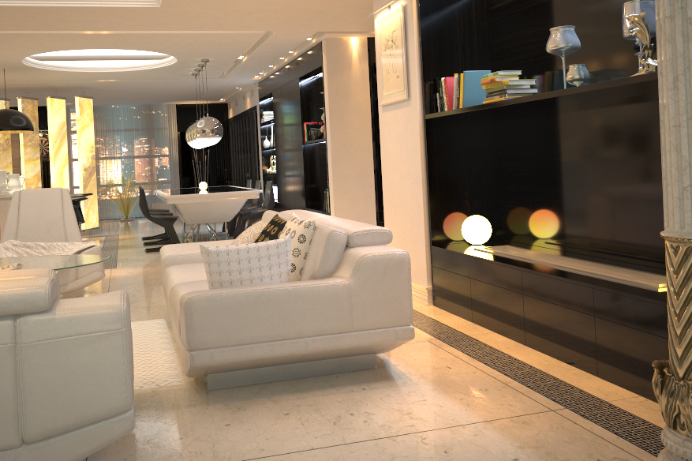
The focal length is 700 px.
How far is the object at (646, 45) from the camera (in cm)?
313.9
